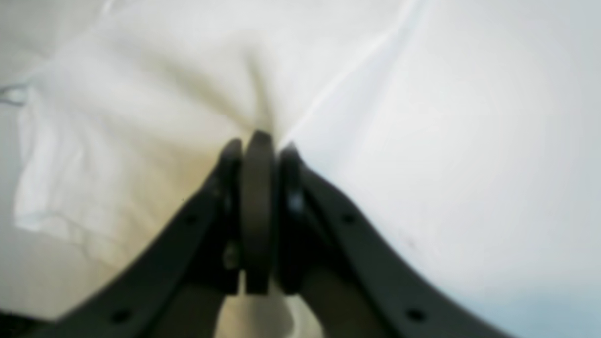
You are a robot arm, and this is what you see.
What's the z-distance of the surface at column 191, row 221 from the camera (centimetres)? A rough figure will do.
I'd estimate 8 cm.
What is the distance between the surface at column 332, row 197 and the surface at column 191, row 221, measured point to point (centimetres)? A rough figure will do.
~3 cm
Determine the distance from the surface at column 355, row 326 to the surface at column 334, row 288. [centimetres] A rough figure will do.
It comes to 1 cm.
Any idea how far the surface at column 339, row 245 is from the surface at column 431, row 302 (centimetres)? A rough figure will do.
About 2 cm, straight-line.
